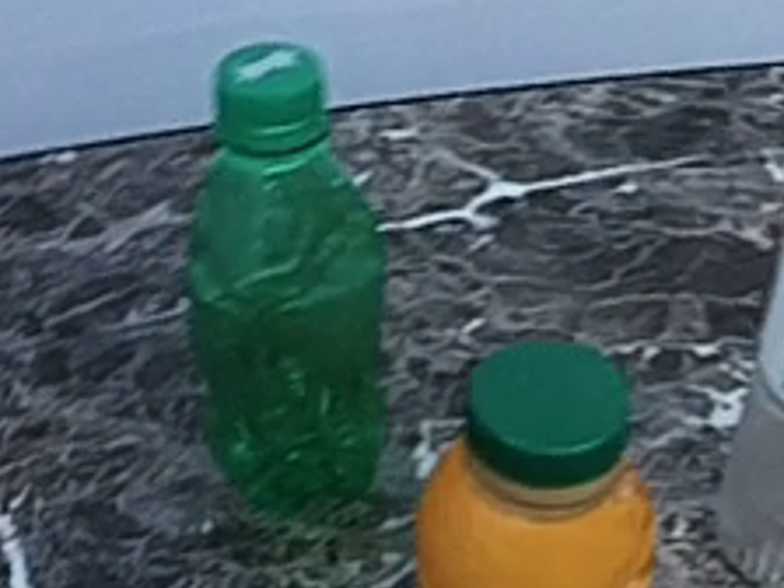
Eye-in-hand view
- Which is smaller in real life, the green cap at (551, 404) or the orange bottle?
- the green cap
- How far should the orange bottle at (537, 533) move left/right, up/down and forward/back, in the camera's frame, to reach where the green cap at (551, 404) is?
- right: 0.3 centimetres, up: 3.1 centimetres, back: 0.5 centimetres
